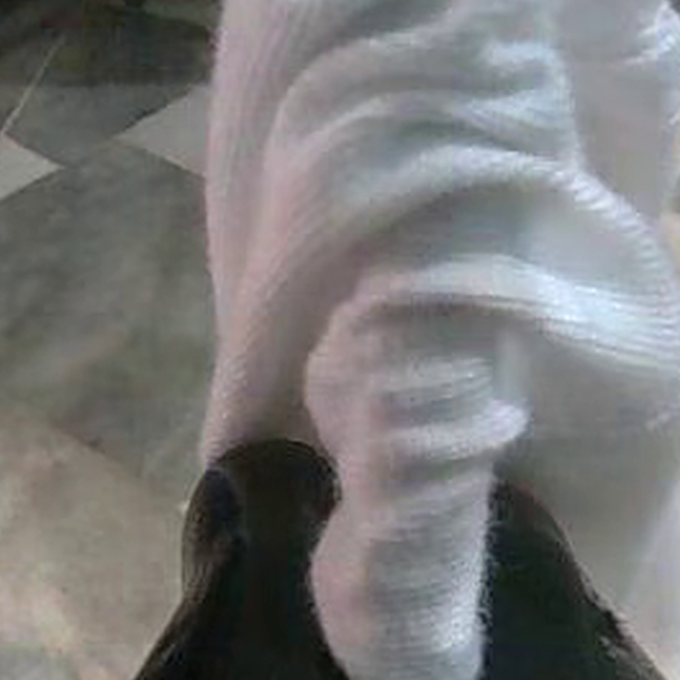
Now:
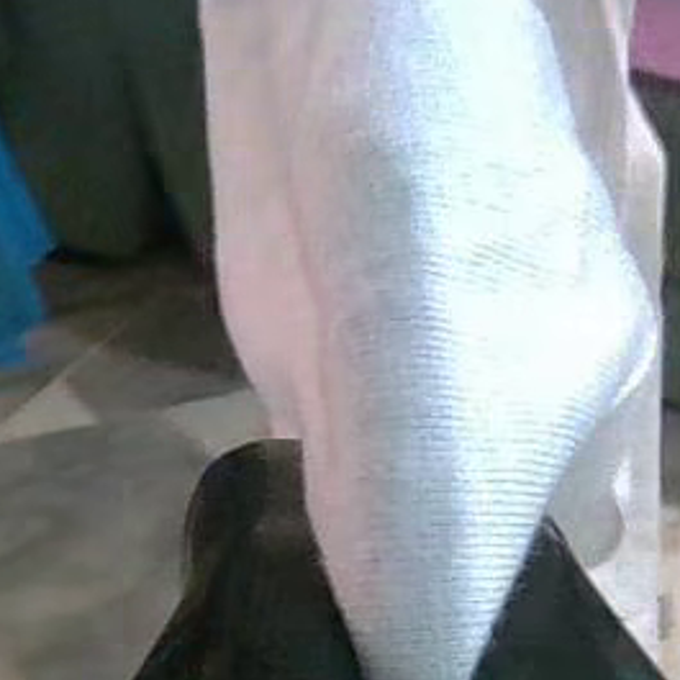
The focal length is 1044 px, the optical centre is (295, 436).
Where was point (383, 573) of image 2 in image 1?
moved
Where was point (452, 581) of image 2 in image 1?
moved
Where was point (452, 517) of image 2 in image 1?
moved
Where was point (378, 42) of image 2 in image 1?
moved
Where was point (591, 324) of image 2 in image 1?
moved
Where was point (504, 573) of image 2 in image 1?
moved
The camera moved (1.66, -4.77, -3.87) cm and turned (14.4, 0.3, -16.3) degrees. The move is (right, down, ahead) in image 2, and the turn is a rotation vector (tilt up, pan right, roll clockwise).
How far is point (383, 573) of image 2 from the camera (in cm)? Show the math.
In image 1: it moved, so can't triangulate
Depth ≈ 6.2 cm
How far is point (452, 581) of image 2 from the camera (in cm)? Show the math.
In image 1: it moved, so can't triangulate
Depth ≈ 6.1 cm
